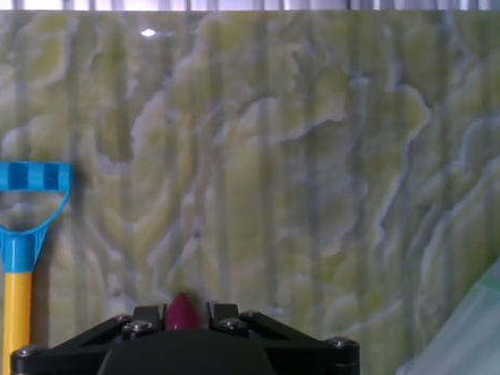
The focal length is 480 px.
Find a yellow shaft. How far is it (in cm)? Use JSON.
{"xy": [17, 280], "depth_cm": 37.0}
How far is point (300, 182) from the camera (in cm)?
40.9
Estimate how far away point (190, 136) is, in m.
0.40
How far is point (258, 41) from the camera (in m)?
0.41
